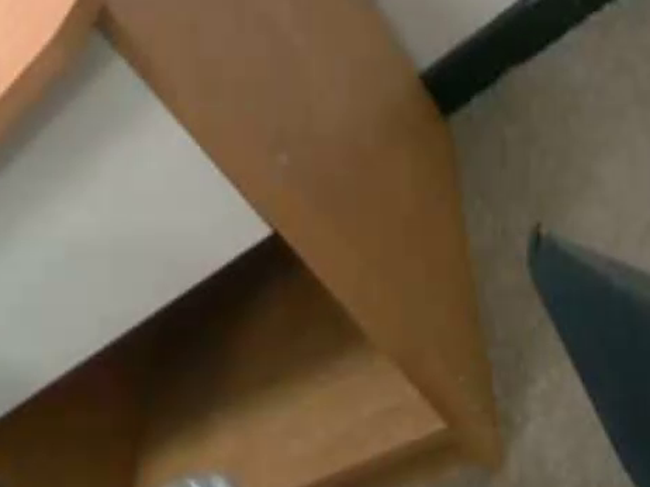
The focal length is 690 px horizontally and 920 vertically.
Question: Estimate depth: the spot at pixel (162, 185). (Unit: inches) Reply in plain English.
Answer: The depth of the spot at pixel (162, 185) is 15.4 inches.

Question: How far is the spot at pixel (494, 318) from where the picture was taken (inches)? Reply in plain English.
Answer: Relative to the camera, the spot at pixel (494, 318) sits at a depth of 25.5 inches.

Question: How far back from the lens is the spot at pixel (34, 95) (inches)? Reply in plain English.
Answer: The spot at pixel (34, 95) lies at roughly 12.6 inches from the camera.

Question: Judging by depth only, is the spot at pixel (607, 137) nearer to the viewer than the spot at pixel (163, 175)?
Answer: No

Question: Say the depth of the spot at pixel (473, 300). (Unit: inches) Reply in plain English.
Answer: The spot at pixel (473, 300) has a depth from the camera of 26.0 inches.

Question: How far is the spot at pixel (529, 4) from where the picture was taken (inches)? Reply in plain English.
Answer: The spot at pixel (529, 4) has a depth from the camera of 28.4 inches.

